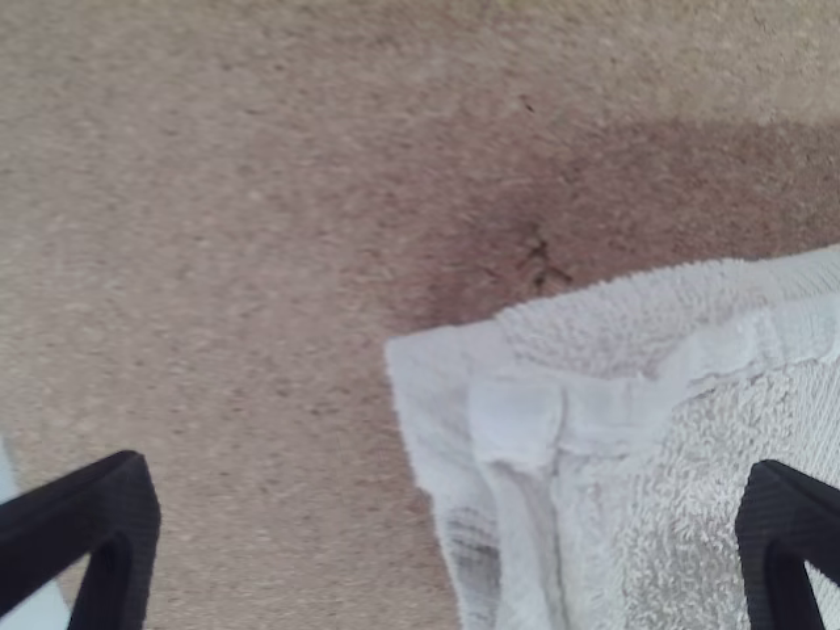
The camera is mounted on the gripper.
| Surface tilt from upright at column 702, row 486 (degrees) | 88 degrees |
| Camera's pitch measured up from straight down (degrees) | 16 degrees |
